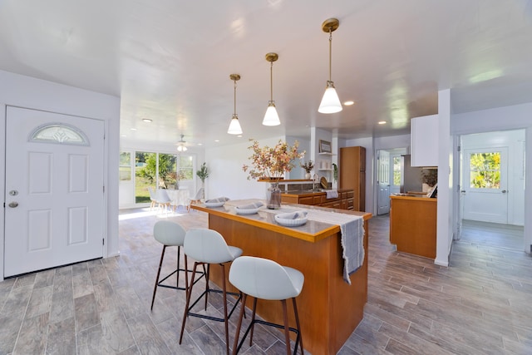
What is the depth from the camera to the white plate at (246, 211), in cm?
195.5
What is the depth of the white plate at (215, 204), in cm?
235.9
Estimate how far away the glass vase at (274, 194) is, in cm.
226.4
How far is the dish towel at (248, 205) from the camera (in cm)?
211.1
